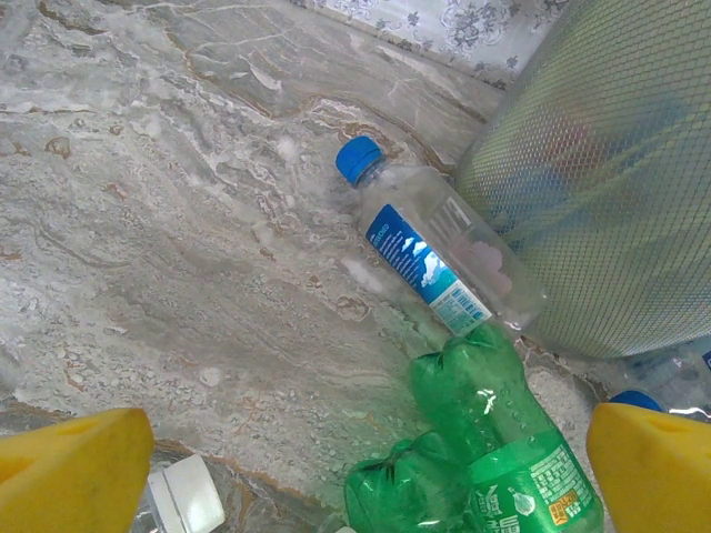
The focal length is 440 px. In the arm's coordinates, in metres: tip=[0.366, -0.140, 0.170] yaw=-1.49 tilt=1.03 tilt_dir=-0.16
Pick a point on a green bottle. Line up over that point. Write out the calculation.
Green bottle: at (413, 491)
Going straight down, the gripper lands at: (253, 484)
Error right in the picture ≈ 0.061 m
Error up in the picture ≈ -0.005 m
Picture right, in the arm's axes = (cos(yaw), sin(yaw)) = (cos(-1.49), sin(-1.49)) = (0.081, -0.997)
Picture up, in the arm's axes = (-sin(yaw), cos(yaw)) = (0.997, 0.081)
Move = error right × picture right + error up × picture up = 0.061 × (0.081, -0.997) + (-0.005) × (0.997, 0.081) = (0.000, -0.061) m
Target = tip + move = (0.366, -0.140) + (0.000, -0.061) = (0.366, -0.201) m
Length of the move = √(0.000² + (-0.061)²) = 0.061 m
Lined up before moving (within 0.02 m)? 0.061 ≥ 0.02, so no
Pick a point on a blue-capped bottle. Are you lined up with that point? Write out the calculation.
Blue-capped bottle: at (416, 221)
Going straight down, the gripper lands at: (253, 484)
Error right in the picture ≈ 0.068 m
Error up in the picture ≈ 0.139 m
Picture right, in the arm's axes = (cos(yaw), sin(yaw)) = (cos(-1.49), sin(-1.49)) = (0.081, -0.997)
Picture up, in the arm's axes = (-sin(yaw), cos(yaw)) = (0.997, 0.081)
Move = error right × picture right + error up × picture up = 0.068 × (0.081, -0.997) + 0.139 × (0.997, 0.081) = (0.144, -0.057) m
Target = tip + move = (0.366, -0.140) + (0.144, -0.057) = (0.510, -0.197) m
Length of the move = √(0.144² + (-0.057)²) = 0.155 m
Lined up (within 0.02 m)? 0.155 ≥ 0.02, so no
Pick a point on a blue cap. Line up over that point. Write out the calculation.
Blue cap: at (359, 152)
Going straight down, the gripper lands at: (253, 484)
Error right in the picture ≈ 0.035 m
Error up in the picture ≈ 0.192 m
Picture right, in the arm's axes = (cos(yaw), sin(yaw)) = (cos(-1.49), sin(-1.49)) = (0.081, -0.997)
Picture up, in the arm's axes = (-sin(yaw), cos(yaw)) = (0.997, 0.081)
Move = error right × picture right + error up × picture up = 0.035 × (0.081, -0.997) + 0.192 × (0.997, 0.081) = (0.194, -0.019) m
Target = tip + move = (0.366, -0.140) + (0.194, -0.019) = (0.560, -0.159) m
Length of the move = √(0.194² + (-0.019)²) = 0.195 m
Lined up before moving (within 0.02 m)? 0.195 ≥ 0.02, so no
